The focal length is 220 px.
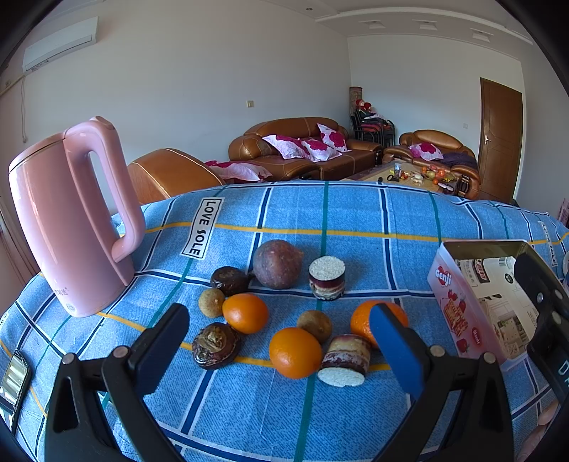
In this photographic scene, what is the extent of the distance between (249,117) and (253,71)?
65.1cm

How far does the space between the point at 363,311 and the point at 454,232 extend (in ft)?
0.656

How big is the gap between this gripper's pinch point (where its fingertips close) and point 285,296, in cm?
8.2

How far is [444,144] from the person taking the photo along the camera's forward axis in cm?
242.6

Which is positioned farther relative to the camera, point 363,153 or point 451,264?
point 363,153

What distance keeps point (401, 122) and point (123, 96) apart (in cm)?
421.1

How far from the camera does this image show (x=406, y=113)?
294.0 centimetres

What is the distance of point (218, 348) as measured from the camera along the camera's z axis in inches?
5.74

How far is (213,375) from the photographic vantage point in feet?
0.469

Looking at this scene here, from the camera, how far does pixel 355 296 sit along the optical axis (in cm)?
20.0

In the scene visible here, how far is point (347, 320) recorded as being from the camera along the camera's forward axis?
17.8 cm

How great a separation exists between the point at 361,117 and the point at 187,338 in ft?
13.349

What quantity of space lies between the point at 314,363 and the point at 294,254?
0.106 m

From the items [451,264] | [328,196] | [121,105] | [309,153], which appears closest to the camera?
[451,264]

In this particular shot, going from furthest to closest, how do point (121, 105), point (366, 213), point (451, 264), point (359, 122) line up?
point (359, 122) > point (121, 105) > point (366, 213) > point (451, 264)

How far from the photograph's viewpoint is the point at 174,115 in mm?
1705

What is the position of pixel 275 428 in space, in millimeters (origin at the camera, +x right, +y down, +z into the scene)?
(-2, 123, 105)

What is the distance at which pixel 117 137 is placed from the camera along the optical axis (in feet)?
0.521

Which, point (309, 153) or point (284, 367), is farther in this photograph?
point (309, 153)

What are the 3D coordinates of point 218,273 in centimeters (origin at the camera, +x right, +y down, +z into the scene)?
(-6.0, 3.1, 21.0)

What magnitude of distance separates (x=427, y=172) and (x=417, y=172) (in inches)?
5.37

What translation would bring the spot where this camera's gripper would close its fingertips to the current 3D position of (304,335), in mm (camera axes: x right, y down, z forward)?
(19, 30, 12)

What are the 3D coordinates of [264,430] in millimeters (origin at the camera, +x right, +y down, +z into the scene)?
(-9, 124, 104)

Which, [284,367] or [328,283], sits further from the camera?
[328,283]

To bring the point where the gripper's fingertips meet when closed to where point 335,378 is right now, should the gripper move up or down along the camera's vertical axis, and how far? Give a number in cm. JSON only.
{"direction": "down", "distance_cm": 5.5}

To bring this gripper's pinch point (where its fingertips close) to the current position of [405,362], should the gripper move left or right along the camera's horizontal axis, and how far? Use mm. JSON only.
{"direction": "right", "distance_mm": 49}

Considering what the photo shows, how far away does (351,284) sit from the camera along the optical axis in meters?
0.213
